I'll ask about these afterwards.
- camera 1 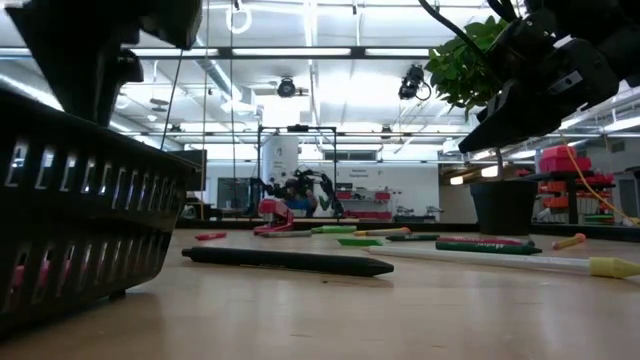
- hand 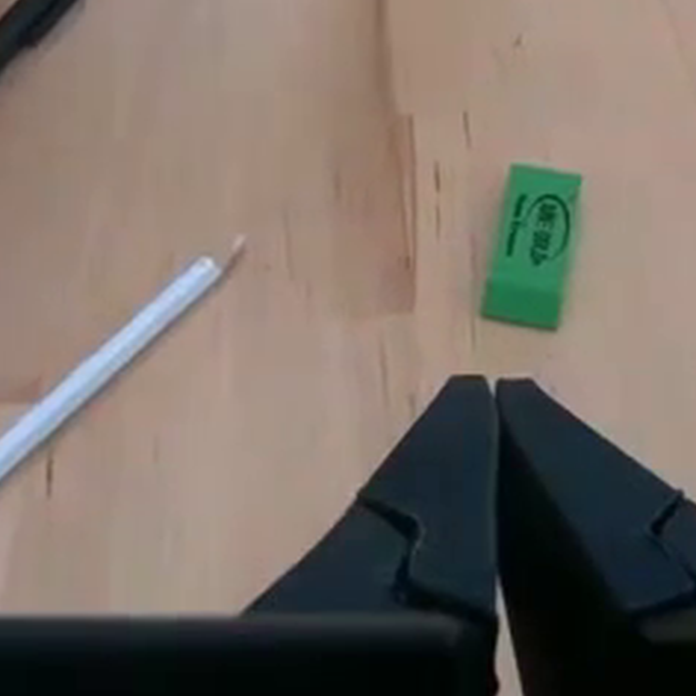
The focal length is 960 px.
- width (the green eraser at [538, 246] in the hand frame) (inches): 0.8
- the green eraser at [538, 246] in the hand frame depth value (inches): 9.9
